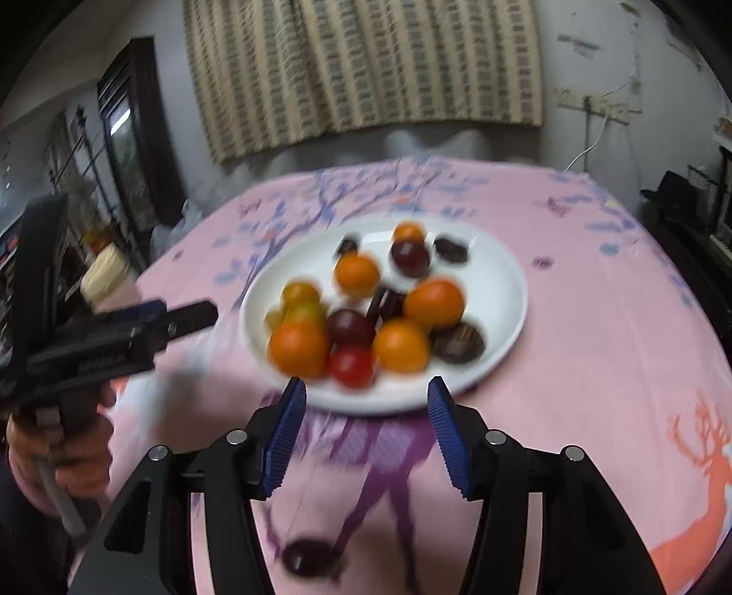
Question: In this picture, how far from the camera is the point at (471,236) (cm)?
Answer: 28.3

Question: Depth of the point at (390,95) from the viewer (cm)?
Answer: 80.8

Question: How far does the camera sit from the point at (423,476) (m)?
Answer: 0.145

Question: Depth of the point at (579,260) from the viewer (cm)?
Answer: 25.6

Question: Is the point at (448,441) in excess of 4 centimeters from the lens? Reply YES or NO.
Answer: YES

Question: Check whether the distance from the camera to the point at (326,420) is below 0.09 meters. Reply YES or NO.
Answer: NO

